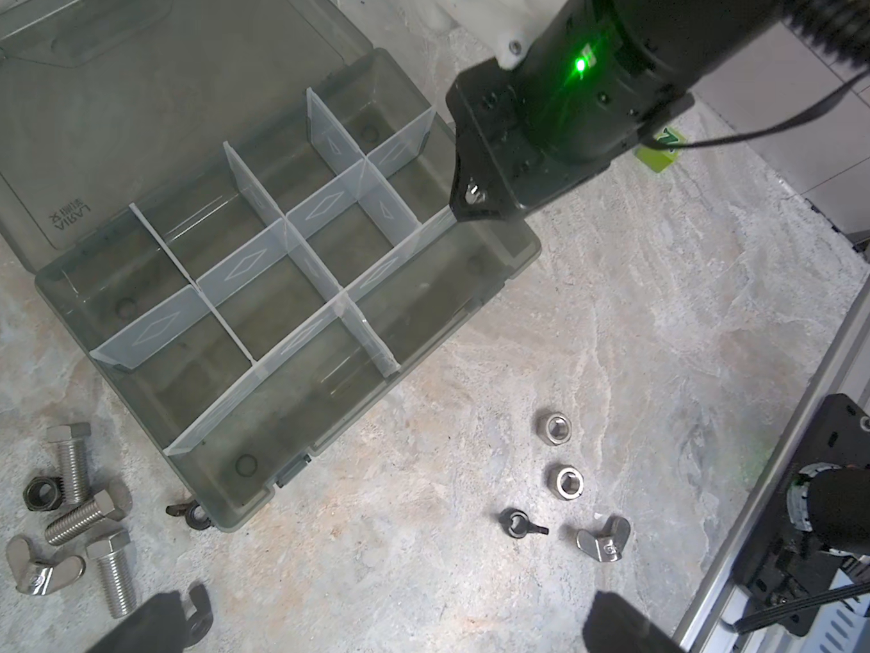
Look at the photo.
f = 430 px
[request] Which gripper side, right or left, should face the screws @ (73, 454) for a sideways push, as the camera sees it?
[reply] Left
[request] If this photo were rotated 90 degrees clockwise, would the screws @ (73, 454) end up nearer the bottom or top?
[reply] Top
